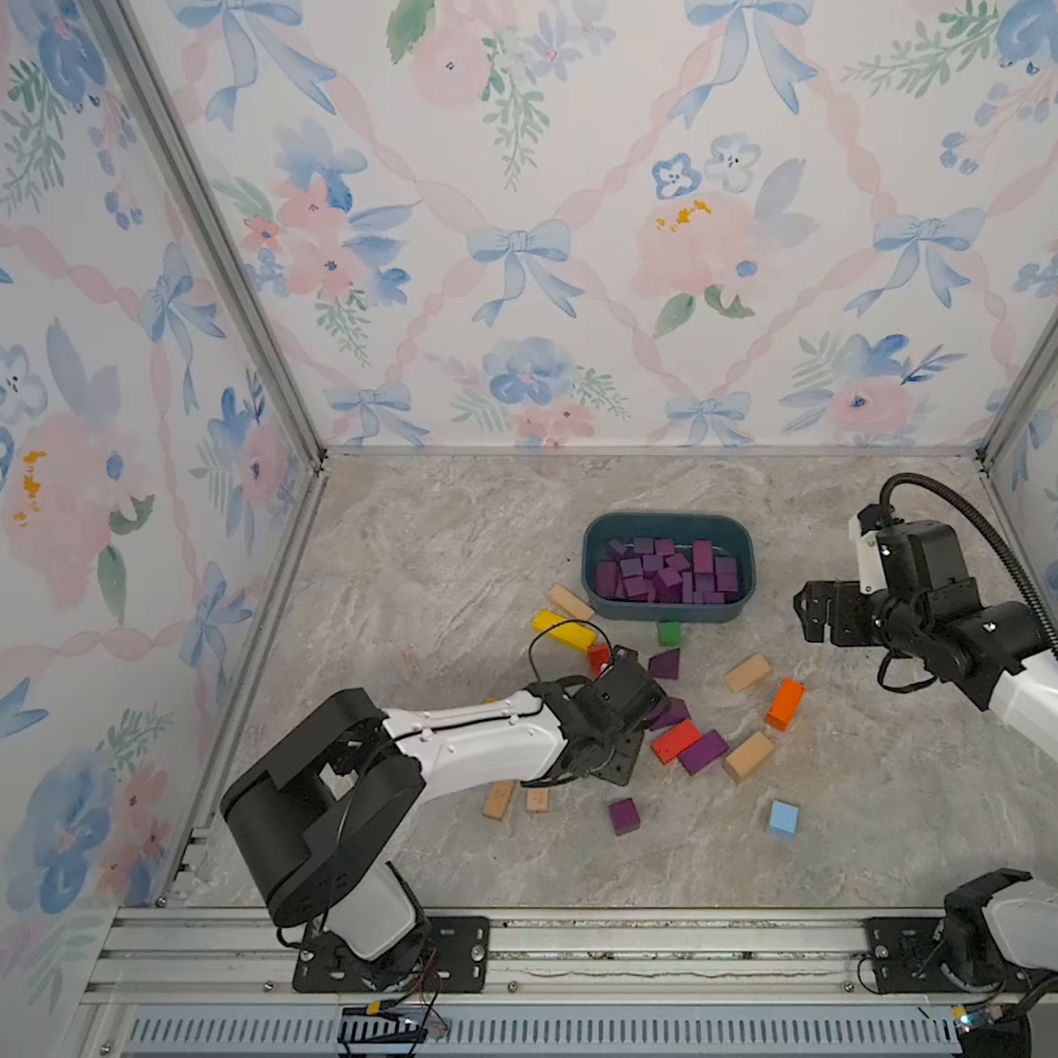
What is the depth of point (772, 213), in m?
0.947
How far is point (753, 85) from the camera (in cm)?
82.9
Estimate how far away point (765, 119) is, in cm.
85.5
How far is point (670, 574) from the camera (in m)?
1.035
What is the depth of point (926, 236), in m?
0.970
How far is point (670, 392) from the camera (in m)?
1.174
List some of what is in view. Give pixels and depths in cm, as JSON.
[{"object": "teal plastic storage bin", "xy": [667, 567], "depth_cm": 104.1}, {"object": "natural wood brick", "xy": [756, 670], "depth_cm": 96.5}, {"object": "red rectangular brick", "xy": [667, 746], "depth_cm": 89.7}, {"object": "aluminium front rail", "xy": [565, 982], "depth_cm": 74.5}]
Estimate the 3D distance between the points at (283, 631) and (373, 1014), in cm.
50.9
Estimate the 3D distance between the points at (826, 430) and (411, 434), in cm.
72.6
